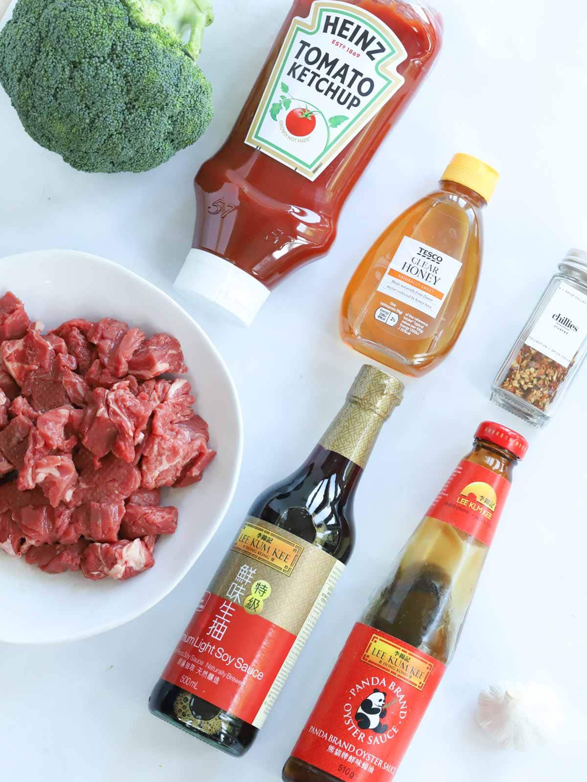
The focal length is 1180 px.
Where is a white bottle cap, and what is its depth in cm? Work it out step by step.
Position in the image: (221, 285)
Opposite edges: (183, 265), (262, 306)
Size in pixels = √((262 - 183)² + (306 - 265)²) = 89 px
Physical size ≈ 5.4 cm
Distance from the camera = focal length · physical size / size in pixels = 1180 · 5.4 / 89 = 71.6 cm
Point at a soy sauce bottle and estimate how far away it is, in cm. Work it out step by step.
Position in the image: (274, 581)
Opposite edges: (193, 734), (384, 374)
Size in pixels = √((384 - 193)² + (734 - 374)²) = 408 px
Physical size ≈ 23.4 cm
Distance from the camera = focal length · physical size / size in pixels = 1180 · 23.4 / 408 = 67.7 cm
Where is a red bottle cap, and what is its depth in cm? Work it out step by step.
Position in the image: (503, 437)
Opposite edges: (478, 425), (527, 450)
Size in pixels = √((527 - 478)² + (450 - 425)²) = 55 px
Physical size ≈ 3.2 cm
Distance from the camera = focal length · physical size / size in pixels = 1180 · 3.2 / 55 = 68.7 cm
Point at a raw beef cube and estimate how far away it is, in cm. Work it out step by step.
Position in the image: (127, 419)
Opposite edges: (125, 382), (130, 462)
Size in pixels = √((130 - 125)² + (462 - 382)²) = 80 px
Physical size ≈ 4.6 cm
Distance from the camera = focal length · physical size / size in pixels = 1180 · 4.6 / 80 = 67.8 cm
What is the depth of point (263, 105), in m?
0.725
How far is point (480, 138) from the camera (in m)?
0.782
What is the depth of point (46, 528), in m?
0.659
